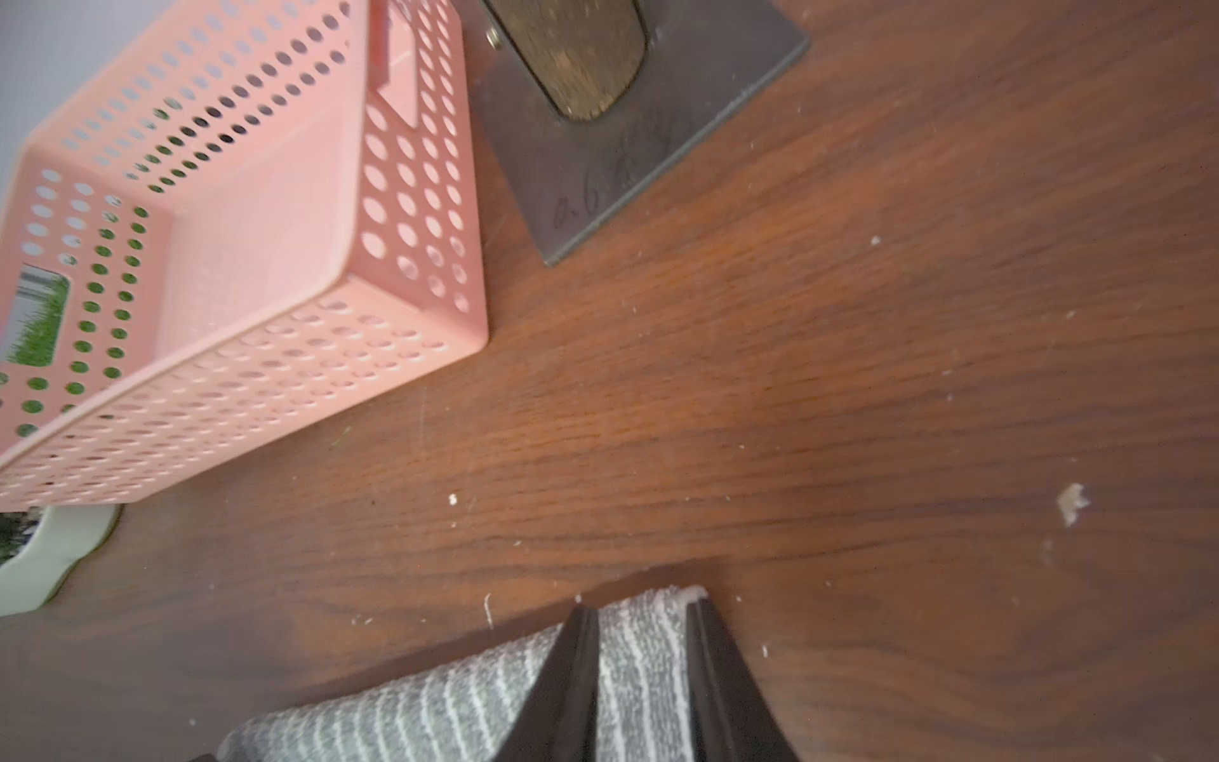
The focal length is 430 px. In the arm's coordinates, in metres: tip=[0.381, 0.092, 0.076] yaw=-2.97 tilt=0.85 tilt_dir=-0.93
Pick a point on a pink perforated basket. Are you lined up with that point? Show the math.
Pink perforated basket: pixel (243, 192)
Going straight down, the gripper lands at: (707, 587)
Offset right in the picture ≈ -0.361 m
Offset up in the picture ≈ 0.252 m
Picture right, in the arm's axes = (cos(yaw), sin(yaw)) = (cos(-2.97), sin(-2.97)) = (-0.985, -0.171)
Picture up, in the arm's axes = (-sin(yaw), cos(yaw)) = (0.171, -0.985)
Move = offset right × picture right + offset up × picture up = -0.361 × (-0.985, -0.171) + 0.252 × (0.171, -0.985) = (0.399, -0.186) m
Target = tip + move = (0.381, 0.092) + (0.399, -0.186) = (0.780, -0.094) m
Length of the move = √(0.399² + (-0.186)²) = 0.440 m
Lined up (within 0.02 m)? 0.440 ≥ 0.02, so no
